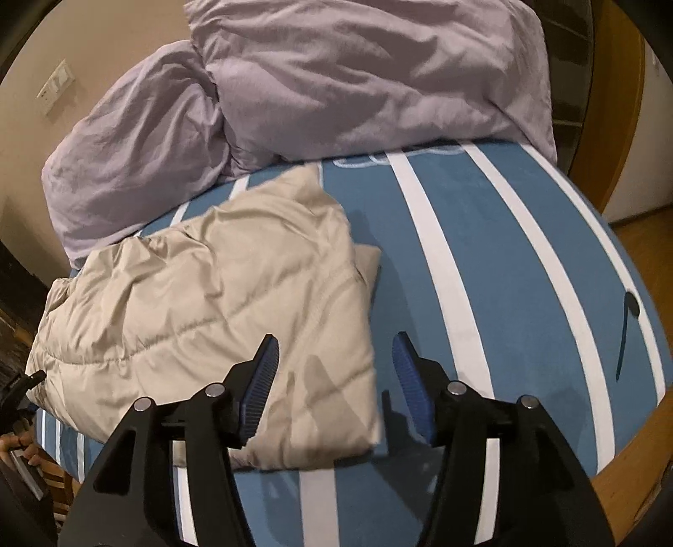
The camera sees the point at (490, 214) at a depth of 26.2 cm.
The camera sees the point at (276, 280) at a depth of 17.5 cm.
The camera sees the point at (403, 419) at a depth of 16.8 cm.
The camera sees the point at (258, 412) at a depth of 8.1 cm.
